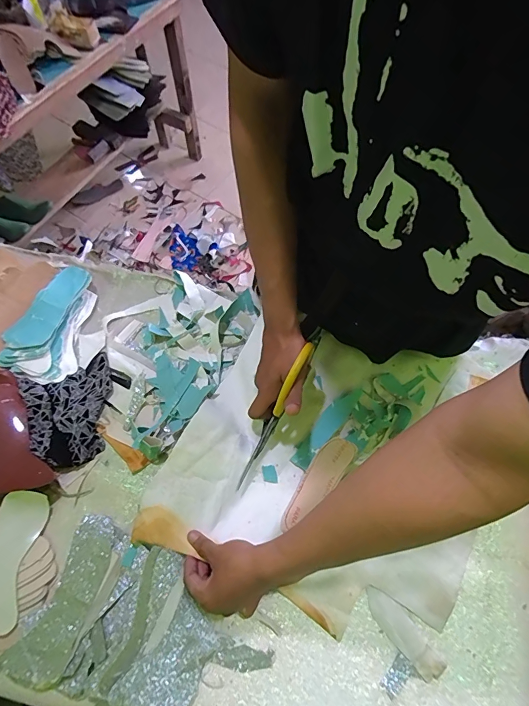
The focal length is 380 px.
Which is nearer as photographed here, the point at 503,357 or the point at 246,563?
the point at 246,563

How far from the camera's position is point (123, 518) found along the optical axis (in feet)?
1.676

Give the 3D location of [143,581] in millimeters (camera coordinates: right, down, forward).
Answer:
(-145, 276, 447)

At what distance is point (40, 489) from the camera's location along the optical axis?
1.667 ft

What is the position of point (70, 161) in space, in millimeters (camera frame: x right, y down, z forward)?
(-770, -754, 1592)

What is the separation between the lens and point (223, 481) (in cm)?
50.7

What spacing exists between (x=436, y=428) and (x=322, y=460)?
26.5 cm

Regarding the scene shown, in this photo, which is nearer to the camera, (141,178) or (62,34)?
(62,34)

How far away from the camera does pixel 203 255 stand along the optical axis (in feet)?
5.399

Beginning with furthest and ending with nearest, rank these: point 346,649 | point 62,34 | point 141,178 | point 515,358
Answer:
point 141,178 → point 62,34 → point 515,358 → point 346,649

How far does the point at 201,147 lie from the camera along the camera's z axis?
1901 mm

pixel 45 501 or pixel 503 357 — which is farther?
pixel 503 357

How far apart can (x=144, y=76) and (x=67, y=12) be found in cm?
39.9

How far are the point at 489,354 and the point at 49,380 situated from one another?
0.688 metres

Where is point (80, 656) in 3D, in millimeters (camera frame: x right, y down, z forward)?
(-217, 359, 434)

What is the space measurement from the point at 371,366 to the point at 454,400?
0.326m

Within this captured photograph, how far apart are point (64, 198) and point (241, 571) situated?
5.214 feet

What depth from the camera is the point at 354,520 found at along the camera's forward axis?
0.312 metres

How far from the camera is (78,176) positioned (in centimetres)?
158.3

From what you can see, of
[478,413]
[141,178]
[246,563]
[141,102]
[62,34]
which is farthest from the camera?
[141,178]

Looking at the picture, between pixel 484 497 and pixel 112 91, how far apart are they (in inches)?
71.48

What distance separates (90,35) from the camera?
3.915 ft

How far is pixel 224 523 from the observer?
0.495m
